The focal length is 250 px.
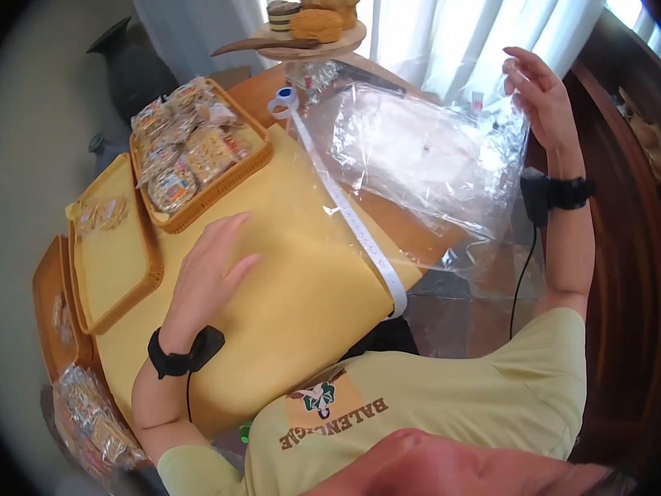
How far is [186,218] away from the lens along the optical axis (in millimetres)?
374

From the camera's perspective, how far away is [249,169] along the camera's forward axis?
397 millimetres

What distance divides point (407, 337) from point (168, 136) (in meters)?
0.66

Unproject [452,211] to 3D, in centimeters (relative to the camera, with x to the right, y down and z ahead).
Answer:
(19.3, -5.7, 36.6)

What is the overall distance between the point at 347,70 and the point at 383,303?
0.51m

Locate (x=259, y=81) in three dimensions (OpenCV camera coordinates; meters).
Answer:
(-0.175, -0.405, 0.505)

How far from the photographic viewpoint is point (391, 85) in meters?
0.46

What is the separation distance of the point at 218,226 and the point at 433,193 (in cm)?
31.9

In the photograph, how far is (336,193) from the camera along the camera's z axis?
390 mm

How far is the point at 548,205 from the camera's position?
209mm

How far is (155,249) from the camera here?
0.36 m

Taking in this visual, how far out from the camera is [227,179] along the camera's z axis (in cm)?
37.4

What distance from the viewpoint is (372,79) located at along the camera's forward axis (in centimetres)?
46.2

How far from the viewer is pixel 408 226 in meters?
0.37

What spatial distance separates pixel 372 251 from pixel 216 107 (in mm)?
397

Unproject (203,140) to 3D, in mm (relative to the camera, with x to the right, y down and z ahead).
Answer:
(-211, -177, 354)

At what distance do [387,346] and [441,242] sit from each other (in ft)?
0.79
